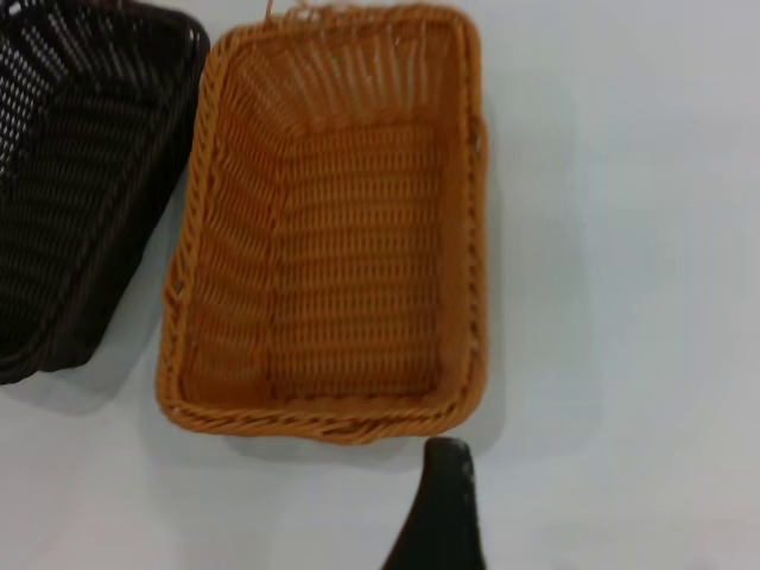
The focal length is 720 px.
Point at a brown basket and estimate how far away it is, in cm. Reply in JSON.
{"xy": [325, 291], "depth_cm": 52.9}
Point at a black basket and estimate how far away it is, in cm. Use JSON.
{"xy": [101, 76], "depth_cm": 64.7}
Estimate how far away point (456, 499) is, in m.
0.101
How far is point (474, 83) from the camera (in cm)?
48.7
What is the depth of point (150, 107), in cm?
62.8
